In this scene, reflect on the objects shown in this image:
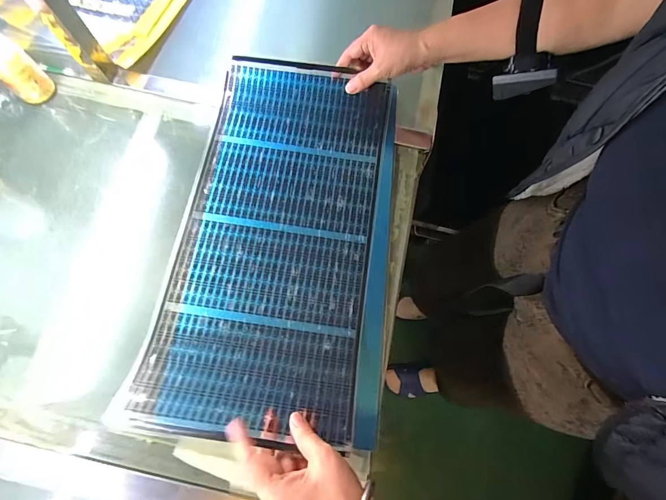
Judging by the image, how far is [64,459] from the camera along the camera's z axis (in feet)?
1.154

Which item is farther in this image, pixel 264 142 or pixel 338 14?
pixel 338 14

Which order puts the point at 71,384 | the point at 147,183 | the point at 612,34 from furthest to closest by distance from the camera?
the point at 147,183 → the point at 71,384 → the point at 612,34

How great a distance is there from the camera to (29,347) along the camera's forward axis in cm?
39.0

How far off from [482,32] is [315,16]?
0.979 m

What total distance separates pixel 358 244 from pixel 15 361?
437mm

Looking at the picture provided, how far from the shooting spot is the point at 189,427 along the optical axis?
33.0cm

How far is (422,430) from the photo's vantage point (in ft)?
3.514

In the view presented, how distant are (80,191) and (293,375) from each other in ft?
1.256

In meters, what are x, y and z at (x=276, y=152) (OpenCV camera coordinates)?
(-0.083, -0.141, 0.470)

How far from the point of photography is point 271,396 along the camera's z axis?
0.354 metres

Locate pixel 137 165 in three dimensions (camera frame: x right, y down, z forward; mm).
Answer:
(-279, -121, 462)

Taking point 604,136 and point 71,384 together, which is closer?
point 604,136

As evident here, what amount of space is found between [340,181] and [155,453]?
1.298ft

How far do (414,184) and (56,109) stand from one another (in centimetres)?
55.9

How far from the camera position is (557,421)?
1.469ft

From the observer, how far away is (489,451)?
1.275 m

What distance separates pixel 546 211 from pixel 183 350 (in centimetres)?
47.1

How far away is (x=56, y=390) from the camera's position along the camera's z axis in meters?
0.376

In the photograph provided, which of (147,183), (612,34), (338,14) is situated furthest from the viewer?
(338,14)

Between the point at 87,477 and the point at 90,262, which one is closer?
the point at 87,477

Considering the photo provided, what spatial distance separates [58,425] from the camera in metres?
0.365

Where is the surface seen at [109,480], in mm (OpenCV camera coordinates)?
(-238, 246, 345)
